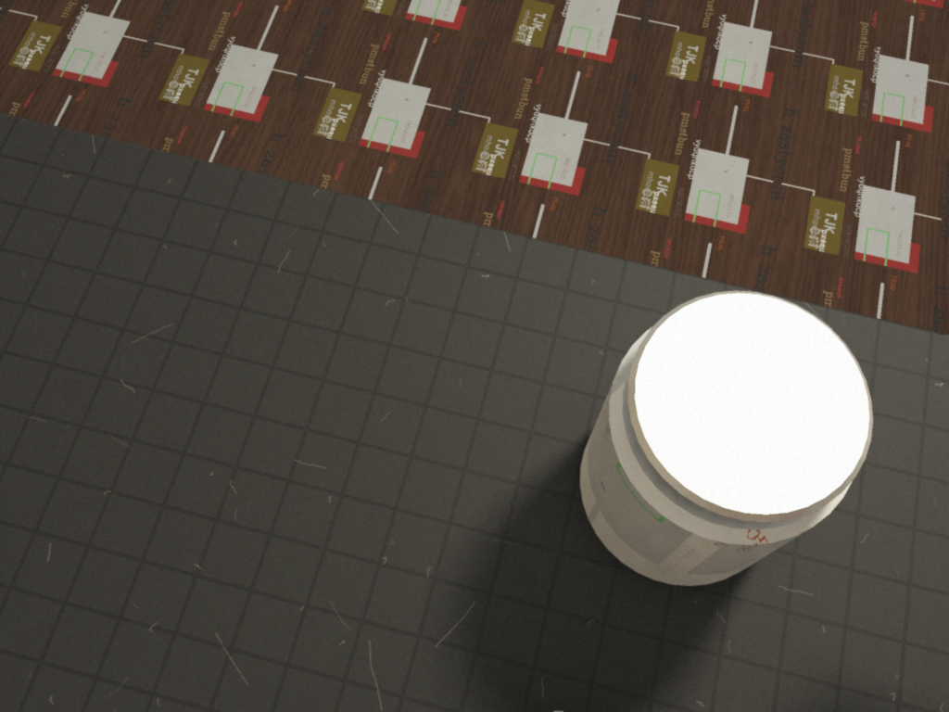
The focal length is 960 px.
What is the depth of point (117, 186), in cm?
44.7
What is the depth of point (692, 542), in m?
0.308
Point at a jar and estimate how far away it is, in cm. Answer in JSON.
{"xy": [724, 438], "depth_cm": 29.0}
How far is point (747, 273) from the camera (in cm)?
131.4
